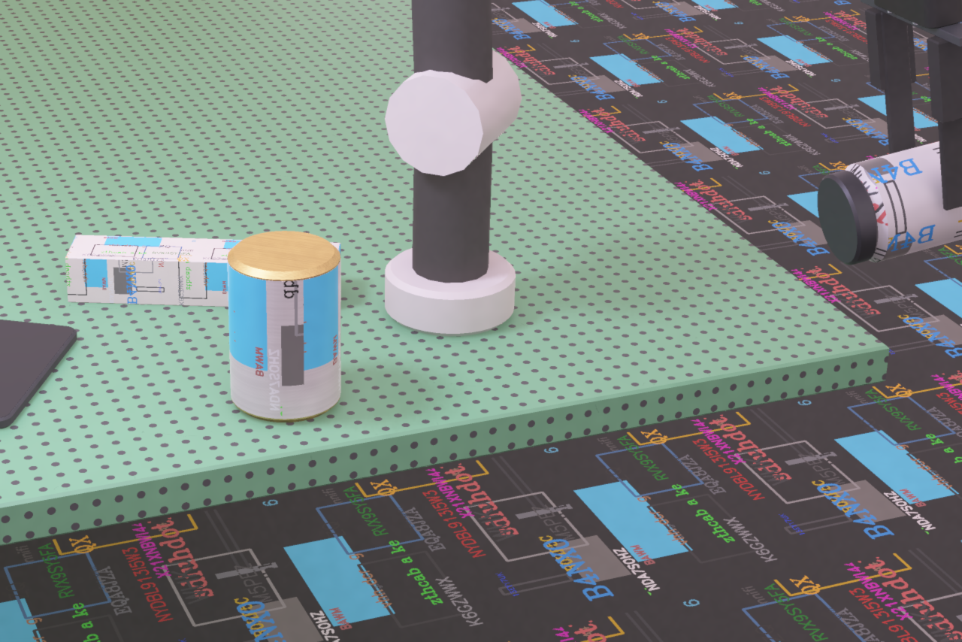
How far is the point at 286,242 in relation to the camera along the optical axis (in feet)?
4.54

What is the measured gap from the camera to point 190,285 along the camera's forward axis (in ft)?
5.05

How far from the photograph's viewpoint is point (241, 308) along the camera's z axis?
1360 mm

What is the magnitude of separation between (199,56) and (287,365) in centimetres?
76.8

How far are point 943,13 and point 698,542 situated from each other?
1328mm

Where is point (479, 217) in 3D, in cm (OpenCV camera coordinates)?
(-0.1, -7.4, 150.0)

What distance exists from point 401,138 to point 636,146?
7.604 ft

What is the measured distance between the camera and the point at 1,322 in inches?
58.83

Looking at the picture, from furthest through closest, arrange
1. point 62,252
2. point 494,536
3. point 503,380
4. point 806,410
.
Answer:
point 806,410 > point 494,536 > point 62,252 > point 503,380

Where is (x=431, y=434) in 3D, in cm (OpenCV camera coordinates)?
(-3.3, 7.6, 139.1)

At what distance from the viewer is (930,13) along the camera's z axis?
4.248 ft

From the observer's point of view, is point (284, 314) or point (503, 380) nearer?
point (284, 314)

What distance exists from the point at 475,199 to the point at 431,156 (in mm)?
51

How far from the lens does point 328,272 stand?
4.449 feet

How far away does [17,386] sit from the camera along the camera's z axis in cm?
140.8

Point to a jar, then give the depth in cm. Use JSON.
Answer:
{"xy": [887, 207], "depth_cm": 134.3}

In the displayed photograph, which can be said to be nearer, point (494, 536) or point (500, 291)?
point (500, 291)

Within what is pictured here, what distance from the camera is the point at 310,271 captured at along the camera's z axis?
1347 millimetres
